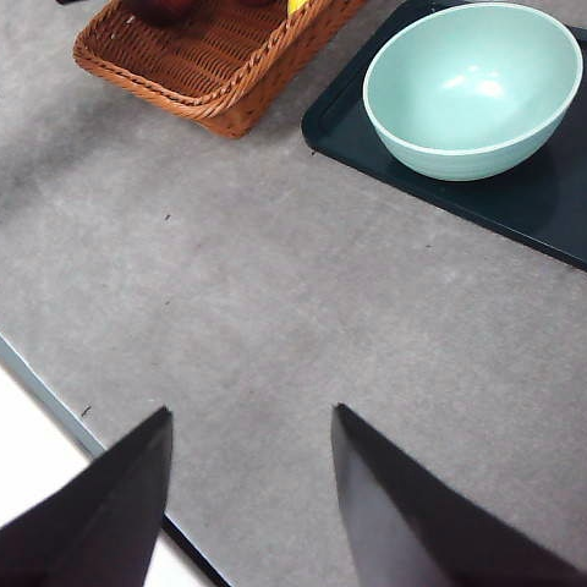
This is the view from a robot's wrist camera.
Query: How should the TCP move vertically in its camera image, up or down, to point straight at the bowl @ 475,84? Tell me briefly.
Result: Up, in the image.
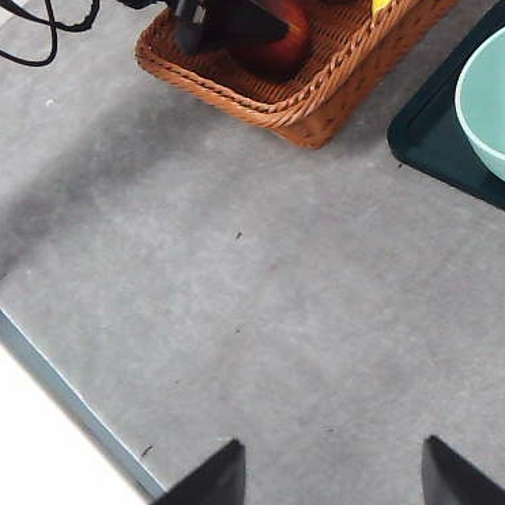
Query: How should the TCP move vertically in its camera image, up or down, to point straight at the brown wicker basket @ 357,46? Tell me briefly.
Result: Up, in the image.
